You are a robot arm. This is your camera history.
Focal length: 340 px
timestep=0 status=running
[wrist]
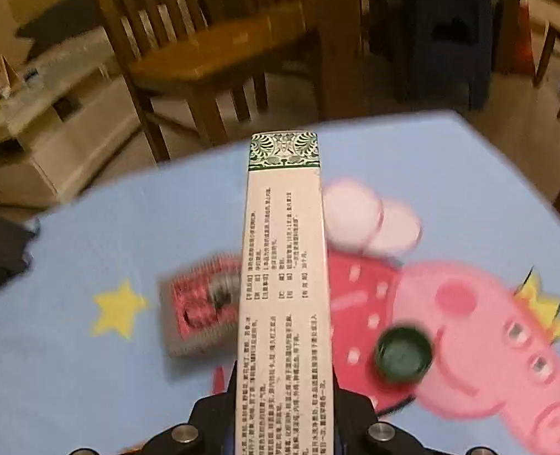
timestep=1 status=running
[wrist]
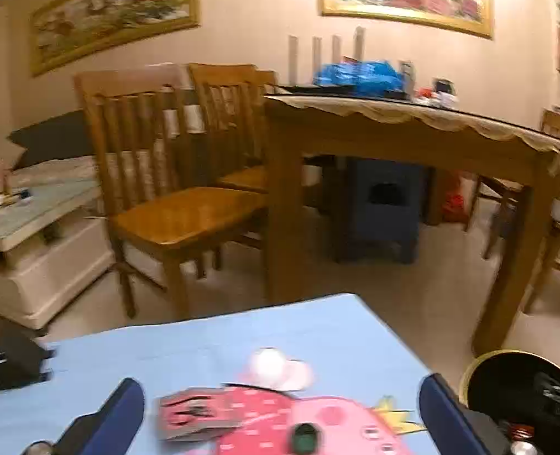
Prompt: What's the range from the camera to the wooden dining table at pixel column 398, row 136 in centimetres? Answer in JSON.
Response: {"answer_cm": 78.7}

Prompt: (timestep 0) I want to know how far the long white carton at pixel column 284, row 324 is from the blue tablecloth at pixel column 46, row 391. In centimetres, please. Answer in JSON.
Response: {"answer_cm": 22.3}

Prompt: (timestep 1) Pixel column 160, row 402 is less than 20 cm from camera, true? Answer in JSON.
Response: {"answer": false}

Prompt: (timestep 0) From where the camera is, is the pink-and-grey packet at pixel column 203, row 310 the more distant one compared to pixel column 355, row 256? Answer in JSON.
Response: {"answer": false}

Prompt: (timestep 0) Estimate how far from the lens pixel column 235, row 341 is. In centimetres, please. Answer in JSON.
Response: {"answer_cm": 19.2}

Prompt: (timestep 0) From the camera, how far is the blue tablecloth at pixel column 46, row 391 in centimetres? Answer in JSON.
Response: {"answer_cm": 18.3}

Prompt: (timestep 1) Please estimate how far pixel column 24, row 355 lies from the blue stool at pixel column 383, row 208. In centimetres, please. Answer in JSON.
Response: {"answer_cm": 143.6}

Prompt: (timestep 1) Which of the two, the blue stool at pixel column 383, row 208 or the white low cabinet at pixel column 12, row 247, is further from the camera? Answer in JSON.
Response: {"answer": "blue stool"}

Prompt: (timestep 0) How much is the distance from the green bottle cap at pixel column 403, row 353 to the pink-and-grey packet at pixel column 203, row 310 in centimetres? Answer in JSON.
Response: {"answer_cm": 11.4}

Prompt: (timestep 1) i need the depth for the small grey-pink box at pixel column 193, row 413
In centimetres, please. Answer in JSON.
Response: {"answer_cm": 29.7}

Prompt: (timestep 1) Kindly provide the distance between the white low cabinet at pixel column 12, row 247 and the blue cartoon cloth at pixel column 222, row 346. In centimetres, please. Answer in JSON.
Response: {"answer_cm": 112.7}

